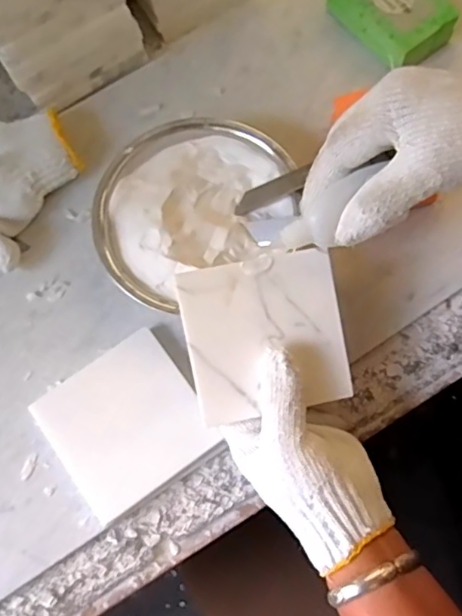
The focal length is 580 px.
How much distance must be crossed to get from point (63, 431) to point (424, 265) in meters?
0.29

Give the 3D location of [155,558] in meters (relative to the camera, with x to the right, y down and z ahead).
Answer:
(-0.053, 0.178, 0.407)

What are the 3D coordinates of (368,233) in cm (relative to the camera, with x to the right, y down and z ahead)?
(8.2, -4.4, 34.4)

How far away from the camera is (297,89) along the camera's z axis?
49.2 cm

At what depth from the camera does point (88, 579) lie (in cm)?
40.2

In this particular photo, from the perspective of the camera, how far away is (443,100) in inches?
12.17

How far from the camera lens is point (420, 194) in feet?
1.05

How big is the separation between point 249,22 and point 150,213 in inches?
8.45

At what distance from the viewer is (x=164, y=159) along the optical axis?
0.45 m

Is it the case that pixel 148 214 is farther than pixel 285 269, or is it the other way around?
pixel 148 214

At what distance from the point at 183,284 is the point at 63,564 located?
0.21 m

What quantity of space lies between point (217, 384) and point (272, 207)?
142 mm

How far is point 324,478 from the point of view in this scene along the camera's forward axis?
1.121ft

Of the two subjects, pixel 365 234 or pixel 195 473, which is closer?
pixel 365 234

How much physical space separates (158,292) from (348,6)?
0.963ft

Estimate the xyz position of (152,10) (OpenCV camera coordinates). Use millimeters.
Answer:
(-64, -247, 506)

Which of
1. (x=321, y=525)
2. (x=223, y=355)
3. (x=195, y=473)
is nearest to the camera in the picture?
(x=321, y=525)

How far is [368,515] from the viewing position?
0.34 meters

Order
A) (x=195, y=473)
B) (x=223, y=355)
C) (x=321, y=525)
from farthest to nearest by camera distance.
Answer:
(x=195, y=473), (x=223, y=355), (x=321, y=525)

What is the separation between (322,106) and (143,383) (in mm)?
267

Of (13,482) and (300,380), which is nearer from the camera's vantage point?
(300,380)

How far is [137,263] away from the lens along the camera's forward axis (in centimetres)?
41.6

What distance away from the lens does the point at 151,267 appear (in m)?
0.41
